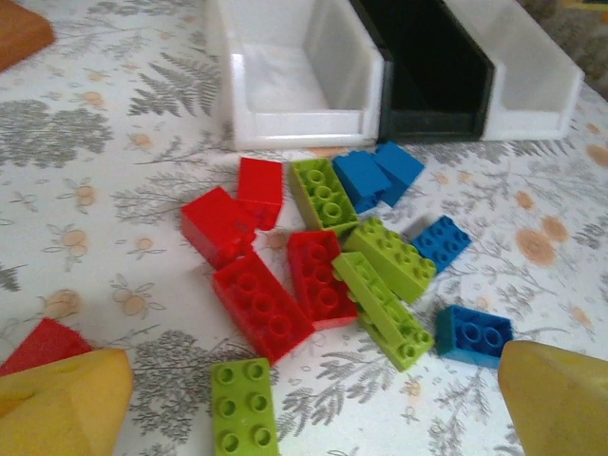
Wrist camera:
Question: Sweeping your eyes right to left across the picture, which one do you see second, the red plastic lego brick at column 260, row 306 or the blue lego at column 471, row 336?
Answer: The red plastic lego brick

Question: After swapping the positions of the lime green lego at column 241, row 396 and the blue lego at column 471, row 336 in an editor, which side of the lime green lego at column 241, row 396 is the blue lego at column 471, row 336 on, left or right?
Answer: Left

